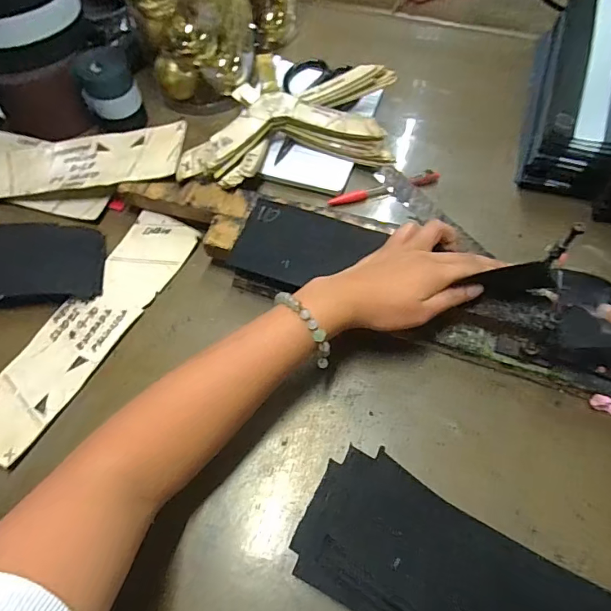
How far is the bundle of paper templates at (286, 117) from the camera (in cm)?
51.3
